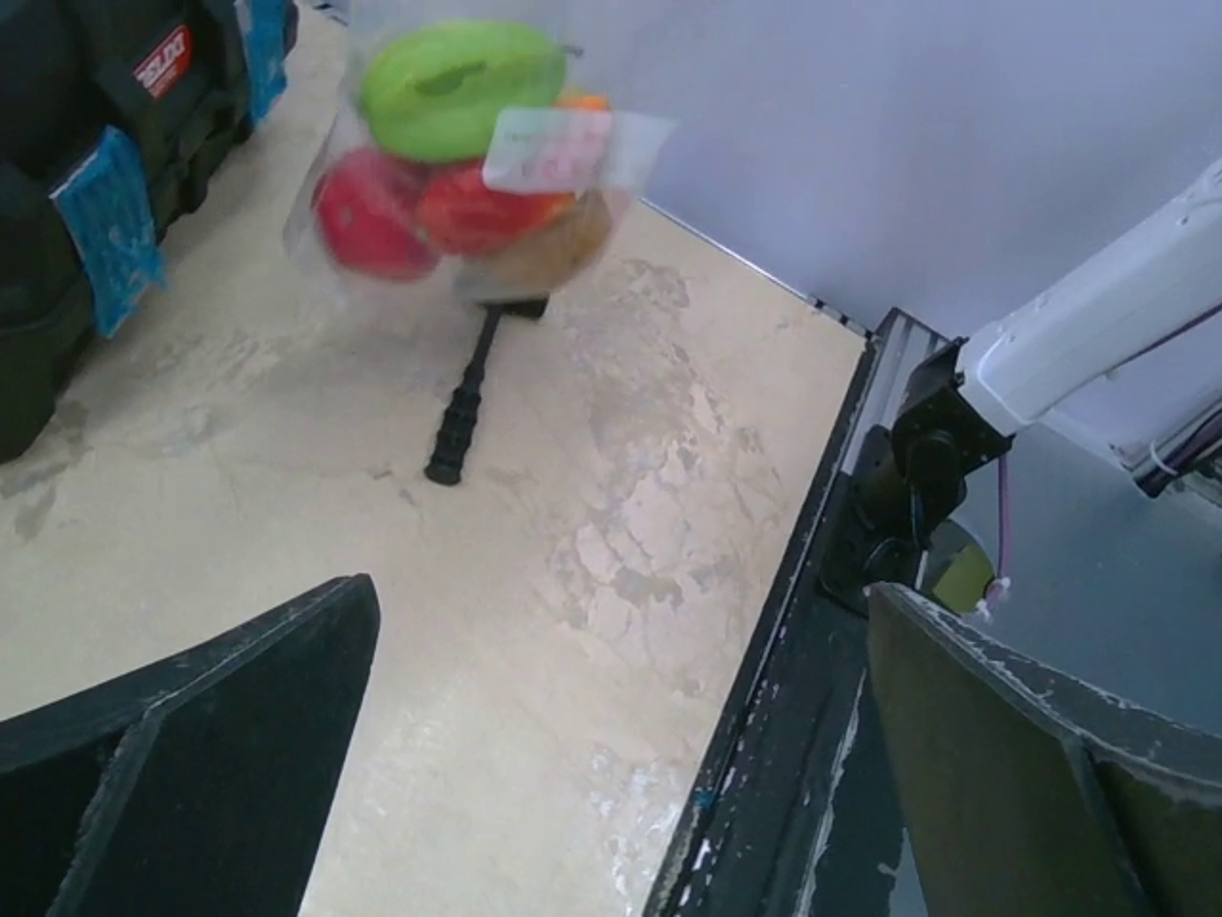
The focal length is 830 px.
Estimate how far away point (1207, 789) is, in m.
0.061
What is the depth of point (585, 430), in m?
0.599
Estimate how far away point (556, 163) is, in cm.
41.4
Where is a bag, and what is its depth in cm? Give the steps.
Location: (478, 176)
Edge pixels: (321, 151), (657, 151)
Span in pixels = 657 − 321 = 336 px
Physical span ≈ 17.7 cm
Distance = focal length × physical span / span in pixels = 830 × 17.7 / 336 = 43.7 cm
